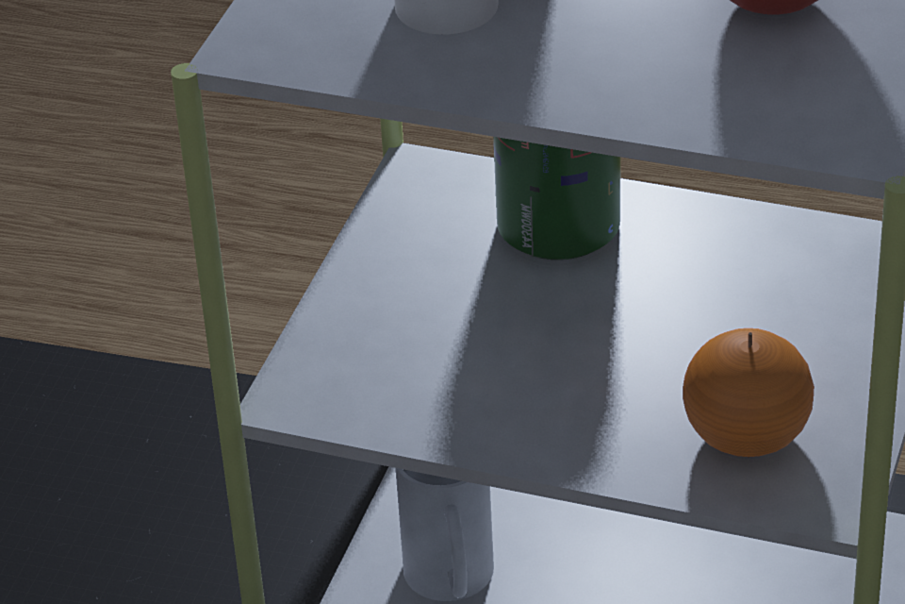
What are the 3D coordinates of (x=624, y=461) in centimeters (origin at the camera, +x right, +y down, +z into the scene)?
(10.5, 9.8, 162.7)

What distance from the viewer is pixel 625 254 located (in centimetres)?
178.3

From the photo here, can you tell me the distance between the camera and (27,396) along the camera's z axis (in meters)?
2.121

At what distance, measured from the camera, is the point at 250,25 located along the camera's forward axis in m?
1.533

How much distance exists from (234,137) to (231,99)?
8.9 cm

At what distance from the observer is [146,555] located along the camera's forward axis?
6.487ft

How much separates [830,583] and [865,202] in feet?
5.137

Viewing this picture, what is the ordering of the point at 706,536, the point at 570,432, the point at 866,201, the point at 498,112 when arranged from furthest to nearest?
the point at 866,201 → the point at 706,536 → the point at 570,432 → the point at 498,112

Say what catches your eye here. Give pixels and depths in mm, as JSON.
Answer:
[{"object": "mug", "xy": [444, 535], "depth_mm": 1870}]

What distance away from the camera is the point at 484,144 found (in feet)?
11.646

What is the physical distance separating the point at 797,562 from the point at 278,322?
4.733 ft

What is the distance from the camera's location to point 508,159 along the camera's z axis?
173.9 cm

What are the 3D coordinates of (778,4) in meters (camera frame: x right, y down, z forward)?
(0.182, -0.166, 1.487)

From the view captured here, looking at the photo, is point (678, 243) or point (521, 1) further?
point (678, 243)

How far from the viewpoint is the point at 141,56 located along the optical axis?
374.7 centimetres

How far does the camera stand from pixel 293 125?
3.603 metres

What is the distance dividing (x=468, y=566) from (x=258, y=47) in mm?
521

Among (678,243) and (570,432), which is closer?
(570,432)
